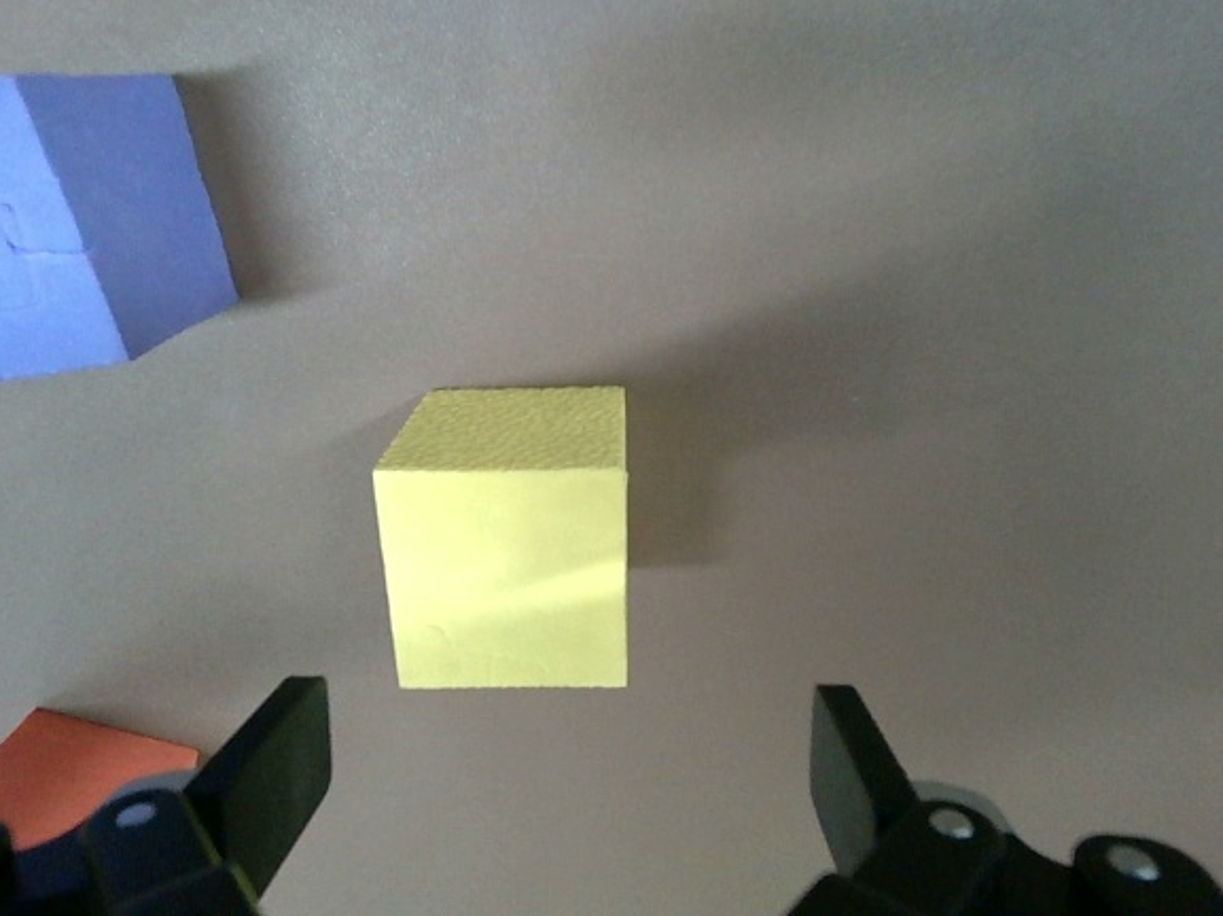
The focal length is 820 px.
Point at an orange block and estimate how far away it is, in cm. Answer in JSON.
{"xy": [66, 768], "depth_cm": 27.6}
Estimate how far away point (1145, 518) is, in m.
0.262
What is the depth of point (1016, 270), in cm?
23.4
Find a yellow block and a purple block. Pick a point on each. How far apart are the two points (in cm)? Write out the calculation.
Yellow block: pixel (507, 545), depth ~ 20.0 cm
Purple block: pixel (77, 225), depth ~ 17.3 cm
Difference across the image ~ 11.4 cm
Depth difference = 20.0 - 17.3 = 2.7 cm
Straight-line distance = sqrt(difference across the image**2 + depth difference**2) = sqrt(11.4**2 + 2.7**2) = 11.7 cm
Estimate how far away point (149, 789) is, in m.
0.109
